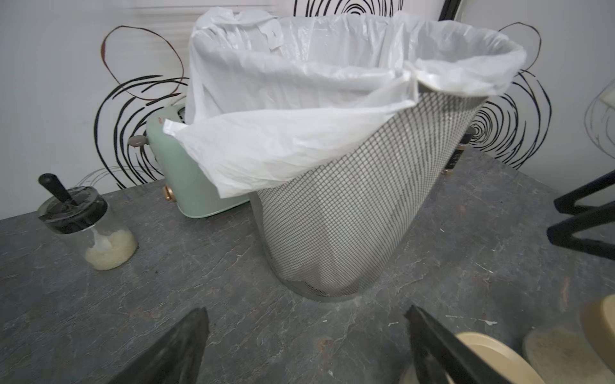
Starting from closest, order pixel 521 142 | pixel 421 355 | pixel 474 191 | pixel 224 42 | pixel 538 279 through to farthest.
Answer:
pixel 421 355 < pixel 224 42 < pixel 538 279 < pixel 474 191 < pixel 521 142

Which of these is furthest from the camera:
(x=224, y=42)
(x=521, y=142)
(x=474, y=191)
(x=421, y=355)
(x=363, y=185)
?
(x=521, y=142)

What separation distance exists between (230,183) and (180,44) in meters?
0.431

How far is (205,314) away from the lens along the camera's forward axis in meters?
0.093

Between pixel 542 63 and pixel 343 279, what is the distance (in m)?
0.676

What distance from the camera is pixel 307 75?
0.104 metres

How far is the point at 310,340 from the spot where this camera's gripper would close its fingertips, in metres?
0.217

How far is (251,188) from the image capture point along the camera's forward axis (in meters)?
0.131

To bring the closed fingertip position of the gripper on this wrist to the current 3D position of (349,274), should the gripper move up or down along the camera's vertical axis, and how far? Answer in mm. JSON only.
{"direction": "down", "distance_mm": 40}

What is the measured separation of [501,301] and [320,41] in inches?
17.19

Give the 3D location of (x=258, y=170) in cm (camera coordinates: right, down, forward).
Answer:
(-2.6, -1.3, 12.1)

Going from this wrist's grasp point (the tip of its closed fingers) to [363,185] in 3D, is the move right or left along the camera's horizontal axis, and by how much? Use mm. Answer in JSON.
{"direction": "right", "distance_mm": 43}

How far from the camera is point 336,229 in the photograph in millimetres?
195

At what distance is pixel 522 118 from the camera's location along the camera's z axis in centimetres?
55.3

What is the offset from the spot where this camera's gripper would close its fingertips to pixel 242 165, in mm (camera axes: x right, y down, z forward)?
(-35, -66, 25)

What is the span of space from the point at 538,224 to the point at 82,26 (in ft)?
2.861

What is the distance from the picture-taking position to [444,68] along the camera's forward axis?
0.322 feet

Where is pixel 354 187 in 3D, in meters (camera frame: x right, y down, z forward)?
(0.037, -0.005, 0.159)

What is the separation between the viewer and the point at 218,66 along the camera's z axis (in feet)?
0.427

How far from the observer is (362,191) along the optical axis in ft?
0.531

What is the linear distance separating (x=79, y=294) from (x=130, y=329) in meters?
0.105

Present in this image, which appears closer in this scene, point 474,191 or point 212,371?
point 212,371

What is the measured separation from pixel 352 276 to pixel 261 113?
0.217m

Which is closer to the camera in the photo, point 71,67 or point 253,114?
point 253,114

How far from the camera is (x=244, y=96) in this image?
132mm

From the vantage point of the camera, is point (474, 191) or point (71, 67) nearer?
point (71, 67)

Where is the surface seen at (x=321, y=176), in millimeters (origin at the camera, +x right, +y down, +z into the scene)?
(12, -12, 155)
